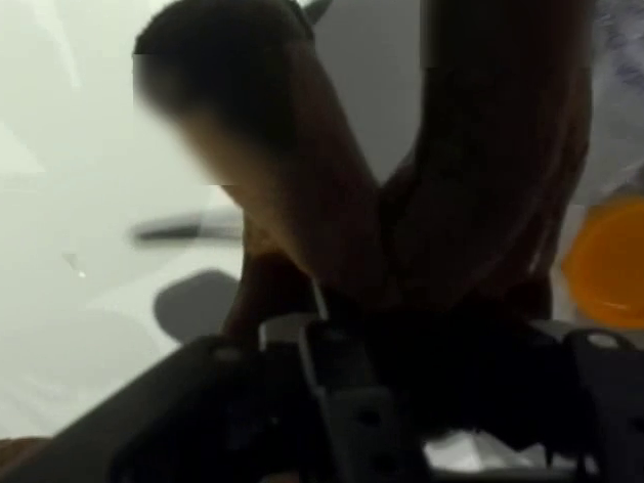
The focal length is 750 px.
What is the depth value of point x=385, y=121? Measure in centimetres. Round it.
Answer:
Around 33 centimetres.
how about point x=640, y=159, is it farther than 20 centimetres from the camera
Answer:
Yes
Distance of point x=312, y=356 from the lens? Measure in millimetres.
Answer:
Roughly 117 millimetres.
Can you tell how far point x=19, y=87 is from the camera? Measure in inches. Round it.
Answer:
13 inches or so.
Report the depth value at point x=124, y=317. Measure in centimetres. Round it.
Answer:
Looks like 38 centimetres.
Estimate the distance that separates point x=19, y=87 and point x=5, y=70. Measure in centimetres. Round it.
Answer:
Around 1 centimetre, point to point.
